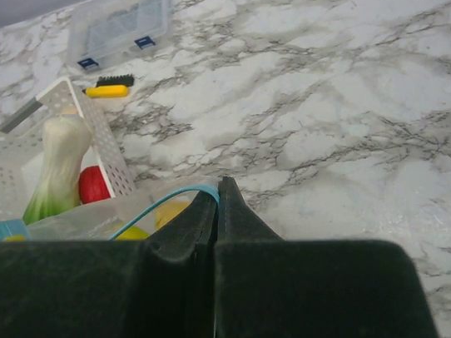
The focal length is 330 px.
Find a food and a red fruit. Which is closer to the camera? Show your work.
Food: at (67, 134), depth: about 39.1 cm
Red fruit: at (93, 188), depth: about 43.5 cm
Depths: 39.1 < 43.5
Closer: food
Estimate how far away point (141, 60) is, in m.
0.578
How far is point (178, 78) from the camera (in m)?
0.534
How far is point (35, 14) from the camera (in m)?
0.751
